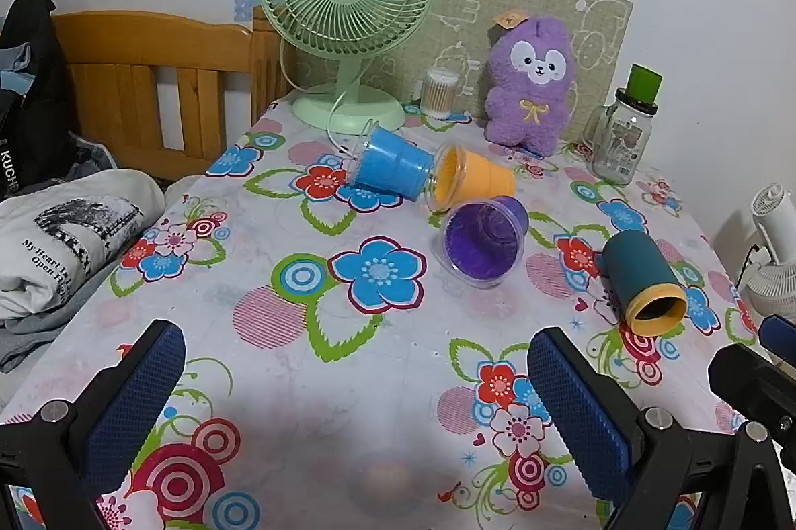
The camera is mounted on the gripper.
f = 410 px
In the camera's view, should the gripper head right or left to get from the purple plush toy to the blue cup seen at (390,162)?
Left.
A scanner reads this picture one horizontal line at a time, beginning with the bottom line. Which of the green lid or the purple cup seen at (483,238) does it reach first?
The purple cup.
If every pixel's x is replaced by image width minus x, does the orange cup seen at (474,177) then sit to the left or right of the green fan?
Left.
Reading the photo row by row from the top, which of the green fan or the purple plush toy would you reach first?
The green fan.
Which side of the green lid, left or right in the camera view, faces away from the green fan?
Right.
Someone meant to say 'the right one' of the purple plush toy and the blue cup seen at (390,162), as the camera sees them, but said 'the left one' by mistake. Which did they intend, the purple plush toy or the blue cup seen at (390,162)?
The purple plush toy.
